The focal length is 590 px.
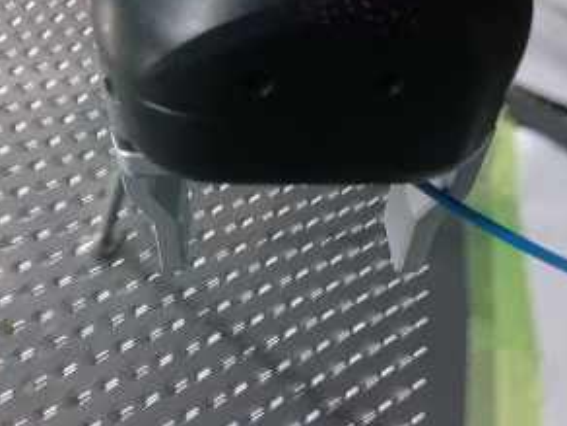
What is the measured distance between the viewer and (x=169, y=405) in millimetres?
271

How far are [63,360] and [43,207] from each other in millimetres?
85

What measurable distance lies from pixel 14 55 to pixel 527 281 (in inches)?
14.49

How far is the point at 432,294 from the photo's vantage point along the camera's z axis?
14.87 inches

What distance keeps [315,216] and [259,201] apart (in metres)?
0.04

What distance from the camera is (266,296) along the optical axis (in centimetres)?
32.7

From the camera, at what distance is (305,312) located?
0.33 meters

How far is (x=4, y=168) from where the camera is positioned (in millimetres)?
307

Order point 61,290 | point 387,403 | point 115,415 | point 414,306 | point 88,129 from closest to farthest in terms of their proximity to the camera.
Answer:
point 115,415 < point 61,290 < point 387,403 < point 88,129 < point 414,306

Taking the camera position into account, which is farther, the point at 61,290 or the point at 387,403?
the point at 387,403

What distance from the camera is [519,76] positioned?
587mm

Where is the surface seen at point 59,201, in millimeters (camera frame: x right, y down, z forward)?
(-120, -6, 309)

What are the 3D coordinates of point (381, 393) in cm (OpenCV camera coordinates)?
(5.3, 9.8, 32.1)

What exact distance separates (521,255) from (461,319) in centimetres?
9.1

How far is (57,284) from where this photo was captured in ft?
0.93

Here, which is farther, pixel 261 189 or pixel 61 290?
pixel 261 189

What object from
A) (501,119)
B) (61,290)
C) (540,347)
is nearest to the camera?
(61,290)

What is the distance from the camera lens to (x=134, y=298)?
0.968ft

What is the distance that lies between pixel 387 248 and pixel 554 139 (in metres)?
0.26

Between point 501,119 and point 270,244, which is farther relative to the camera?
point 501,119

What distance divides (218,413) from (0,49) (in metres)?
0.25

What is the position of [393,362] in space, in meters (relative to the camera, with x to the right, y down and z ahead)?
(0.062, 0.085, 0.336)

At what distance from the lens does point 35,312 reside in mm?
271
